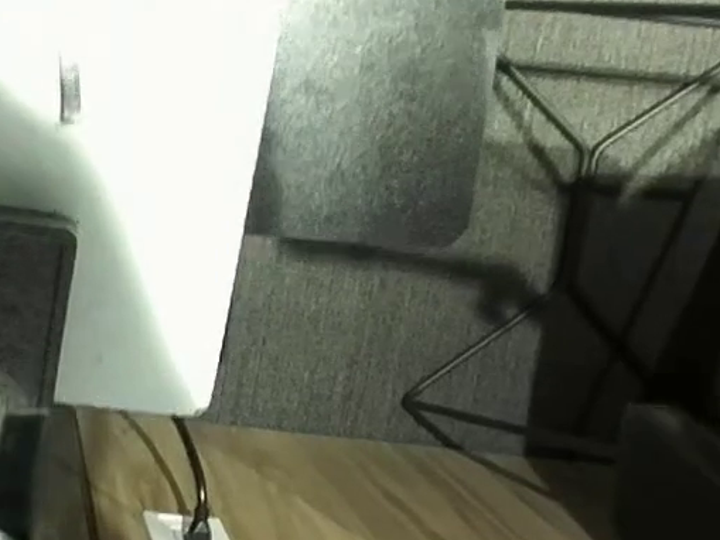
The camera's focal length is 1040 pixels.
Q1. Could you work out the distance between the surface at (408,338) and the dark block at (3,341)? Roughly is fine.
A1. The estimated distance from the dark block at (3,341) to the surface at (408,338) is 105 cm.

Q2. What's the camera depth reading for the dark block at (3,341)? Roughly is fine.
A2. Relative to the camera, the dark block at (3,341) sits at a depth of 44 cm.

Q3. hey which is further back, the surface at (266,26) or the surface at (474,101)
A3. Of the surface at (266,26) and the surface at (474,101), the more distant from the viewpoint is the surface at (474,101).

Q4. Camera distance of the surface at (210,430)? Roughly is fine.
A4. Judging by eye, the surface at (210,430) is 139 cm from the camera.

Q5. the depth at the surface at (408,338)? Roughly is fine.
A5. The depth at the surface at (408,338) is 147 cm.

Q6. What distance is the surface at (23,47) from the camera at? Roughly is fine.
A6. The distance from the camera to the surface at (23,47) is 43 cm.

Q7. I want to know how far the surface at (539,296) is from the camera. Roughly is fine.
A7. The distance between the lens and the surface at (539,296) is 151 cm.

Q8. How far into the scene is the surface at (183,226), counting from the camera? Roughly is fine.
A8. The depth at the surface at (183,226) is 47 cm.

